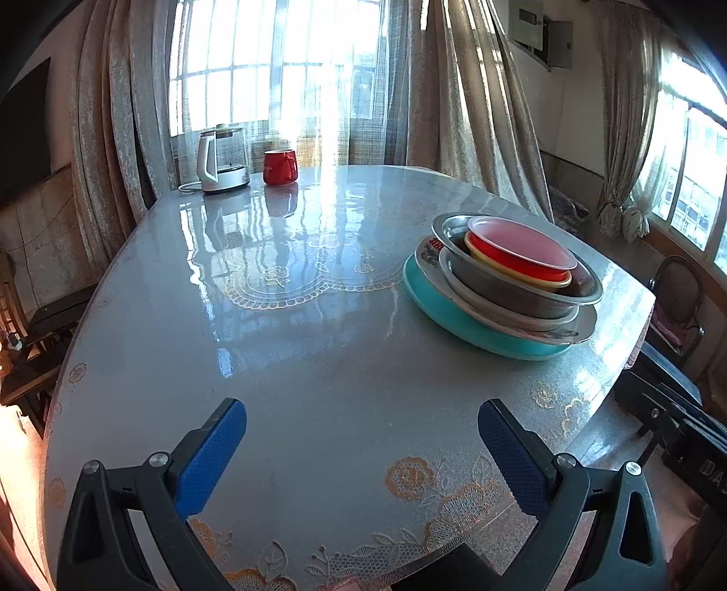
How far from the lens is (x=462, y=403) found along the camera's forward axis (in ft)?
0.58

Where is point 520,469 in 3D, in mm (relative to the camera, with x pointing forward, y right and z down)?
(68, 50, 48)

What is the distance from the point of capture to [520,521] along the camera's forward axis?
0.11 meters

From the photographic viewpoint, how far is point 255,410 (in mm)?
160

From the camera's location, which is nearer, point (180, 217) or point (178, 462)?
point (178, 462)

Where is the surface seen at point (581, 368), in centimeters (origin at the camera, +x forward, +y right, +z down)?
(20.2, 21.0, 4.9)

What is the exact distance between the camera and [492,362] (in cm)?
20.6

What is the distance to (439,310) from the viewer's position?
0.23m

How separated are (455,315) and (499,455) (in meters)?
0.15

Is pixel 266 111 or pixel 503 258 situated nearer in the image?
pixel 503 258

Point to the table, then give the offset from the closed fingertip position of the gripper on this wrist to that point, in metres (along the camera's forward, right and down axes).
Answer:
(291, 318), offset (0.101, -0.059, -0.033)

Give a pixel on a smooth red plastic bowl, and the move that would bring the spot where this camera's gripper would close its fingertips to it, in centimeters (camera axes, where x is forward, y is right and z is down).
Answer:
(523, 255), offset (8.0, 14.2, -8.9)

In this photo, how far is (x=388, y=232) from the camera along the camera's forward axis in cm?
39.5

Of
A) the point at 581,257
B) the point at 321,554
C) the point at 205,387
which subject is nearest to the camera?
the point at 321,554

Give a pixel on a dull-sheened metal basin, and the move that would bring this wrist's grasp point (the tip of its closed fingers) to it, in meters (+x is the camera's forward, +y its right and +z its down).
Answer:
(536, 291), offset (0.040, 0.125, -0.053)

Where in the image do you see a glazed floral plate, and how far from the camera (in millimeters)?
(564, 330), 183 millimeters

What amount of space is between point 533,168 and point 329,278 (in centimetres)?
158.7

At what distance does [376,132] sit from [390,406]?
128.9 centimetres

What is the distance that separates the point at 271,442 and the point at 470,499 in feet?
0.39

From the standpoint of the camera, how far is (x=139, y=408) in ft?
0.47

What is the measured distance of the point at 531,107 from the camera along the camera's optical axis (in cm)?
141.8
